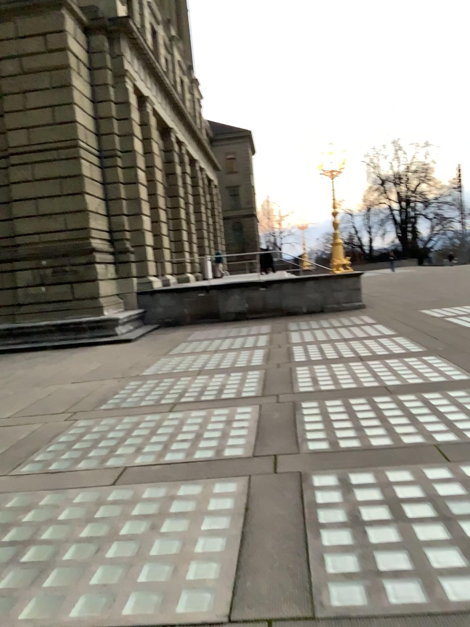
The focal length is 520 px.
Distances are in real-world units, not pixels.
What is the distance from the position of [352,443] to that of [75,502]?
2379 millimetres

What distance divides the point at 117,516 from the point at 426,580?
2029mm

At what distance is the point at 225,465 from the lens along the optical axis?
14.3 feet

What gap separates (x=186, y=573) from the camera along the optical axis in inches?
112

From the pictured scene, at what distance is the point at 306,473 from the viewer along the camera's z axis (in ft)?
13.3

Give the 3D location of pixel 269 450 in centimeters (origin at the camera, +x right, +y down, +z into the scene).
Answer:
(31, 128, 464)

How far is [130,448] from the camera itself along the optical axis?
4.89 m

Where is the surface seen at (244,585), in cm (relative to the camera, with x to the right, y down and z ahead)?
(6, 142, 267)

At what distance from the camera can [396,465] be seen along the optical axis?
4.02 meters

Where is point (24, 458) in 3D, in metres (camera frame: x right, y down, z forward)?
(-1.96, 1.41, 4.89)

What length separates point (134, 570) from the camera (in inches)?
115

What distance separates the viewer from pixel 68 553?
317 centimetres

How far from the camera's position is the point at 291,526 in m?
3.22

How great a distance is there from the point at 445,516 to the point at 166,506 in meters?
1.84

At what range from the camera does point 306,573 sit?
2.73 m
